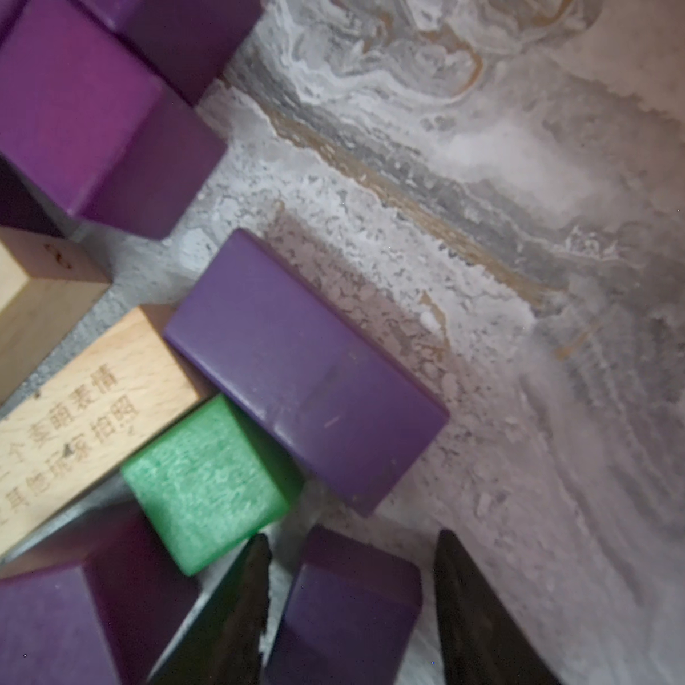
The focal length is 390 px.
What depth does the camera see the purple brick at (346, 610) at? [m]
0.081 meters
